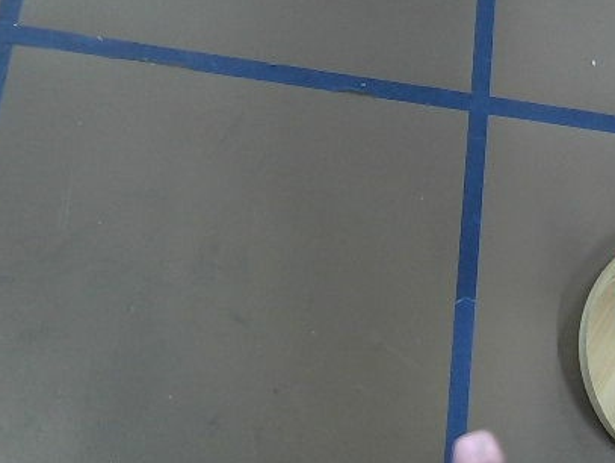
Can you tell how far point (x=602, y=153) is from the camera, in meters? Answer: Maybe 0.35 m.
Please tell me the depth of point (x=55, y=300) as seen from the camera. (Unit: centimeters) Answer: Somewhere near 33 cm.
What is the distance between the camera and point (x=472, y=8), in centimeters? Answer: Roughly 37 cm from the viewpoint.
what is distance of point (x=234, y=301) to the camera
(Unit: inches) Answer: Approximately 13 in.
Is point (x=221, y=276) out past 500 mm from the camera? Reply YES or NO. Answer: NO
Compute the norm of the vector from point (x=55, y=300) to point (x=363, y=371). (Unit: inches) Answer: Roughly 6 in.
